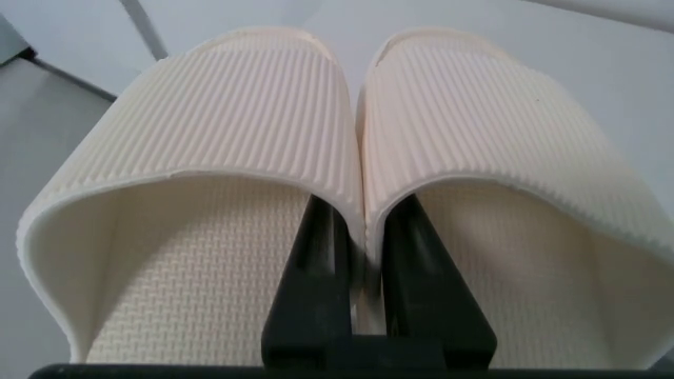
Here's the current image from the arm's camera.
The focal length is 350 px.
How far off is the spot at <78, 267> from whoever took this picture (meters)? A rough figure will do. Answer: around 0.18 m
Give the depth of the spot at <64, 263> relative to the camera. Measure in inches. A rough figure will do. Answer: around 7 in
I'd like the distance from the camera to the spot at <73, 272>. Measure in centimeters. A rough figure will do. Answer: around 18 cm
